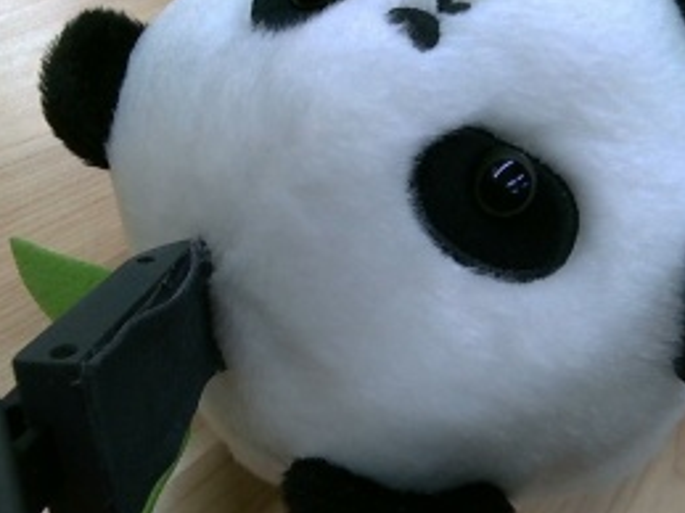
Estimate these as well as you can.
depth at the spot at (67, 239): 17.4 centimetres
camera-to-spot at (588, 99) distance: 7.7 centimetres
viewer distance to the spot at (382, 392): 8.3 centimetres
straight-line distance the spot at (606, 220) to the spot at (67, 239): 15.2 centimetres
